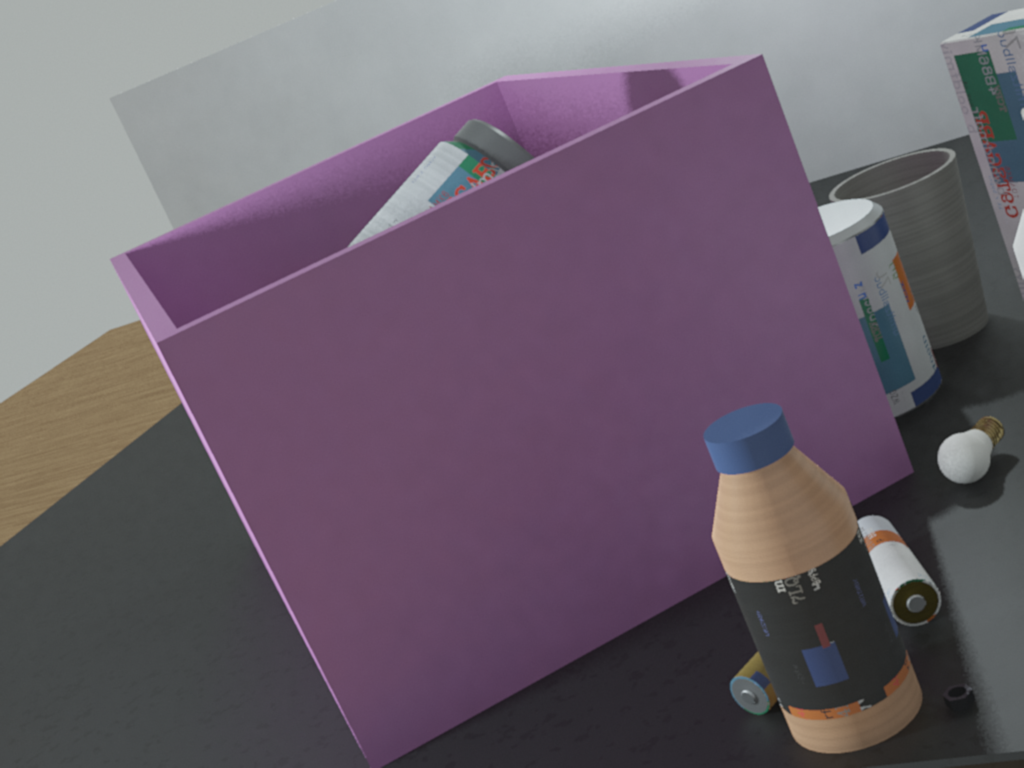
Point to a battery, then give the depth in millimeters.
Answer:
(900,573), 626 millimeters

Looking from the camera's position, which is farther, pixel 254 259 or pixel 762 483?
pixel 254 259

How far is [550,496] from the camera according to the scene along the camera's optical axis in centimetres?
70.0

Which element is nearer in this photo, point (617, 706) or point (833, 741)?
point (833, 741)

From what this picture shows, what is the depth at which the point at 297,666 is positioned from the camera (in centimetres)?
84.1

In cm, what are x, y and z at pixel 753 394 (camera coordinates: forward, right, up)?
(72.2, 11.4, -0.5)

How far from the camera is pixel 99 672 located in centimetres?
95.7

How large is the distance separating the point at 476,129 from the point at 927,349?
27.3cm

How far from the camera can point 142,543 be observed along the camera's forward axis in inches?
46.38

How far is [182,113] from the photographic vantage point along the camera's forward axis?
5.228ft

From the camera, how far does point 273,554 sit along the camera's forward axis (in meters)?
0.666

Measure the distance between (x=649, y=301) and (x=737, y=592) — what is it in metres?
0.179

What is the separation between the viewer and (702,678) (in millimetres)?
655

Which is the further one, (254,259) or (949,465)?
(254,259)

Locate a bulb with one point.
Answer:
[970, 451]

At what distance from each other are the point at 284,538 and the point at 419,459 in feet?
0.224

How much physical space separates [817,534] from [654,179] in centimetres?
21.4

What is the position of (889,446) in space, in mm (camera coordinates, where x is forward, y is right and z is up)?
(749, 185, -31)

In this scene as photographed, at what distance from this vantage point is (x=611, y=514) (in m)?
0.711
